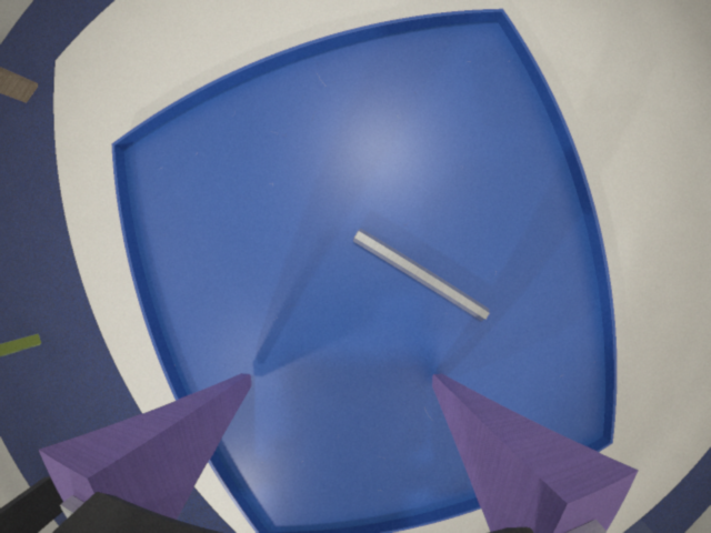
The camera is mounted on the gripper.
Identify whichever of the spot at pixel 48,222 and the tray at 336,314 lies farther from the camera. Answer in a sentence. Depth comparison of the spot at pixel 48,222 and the tray at 336,314: the farther is the spot at pixel 48,222.
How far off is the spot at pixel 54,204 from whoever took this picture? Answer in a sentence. In this image, the depth of the spot at pixel 54,204 is roughly 103.2 cm.
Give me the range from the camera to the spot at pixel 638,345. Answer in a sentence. The camera depth at the spot at pixel 638,345 is 14.9 cm.
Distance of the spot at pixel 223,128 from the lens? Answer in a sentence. From the viewpoint of this photo, the spot at pixel 223,128 is 15.4 cm away.
